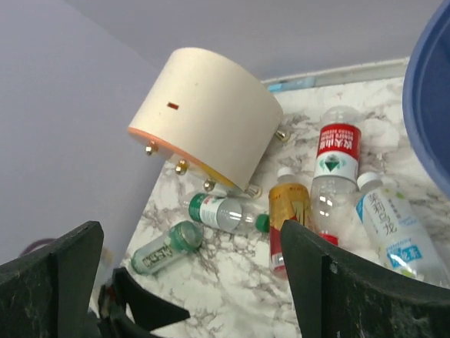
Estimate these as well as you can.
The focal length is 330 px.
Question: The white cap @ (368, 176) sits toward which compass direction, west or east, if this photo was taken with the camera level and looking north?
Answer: east

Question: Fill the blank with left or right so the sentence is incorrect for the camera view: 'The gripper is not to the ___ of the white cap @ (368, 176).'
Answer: left

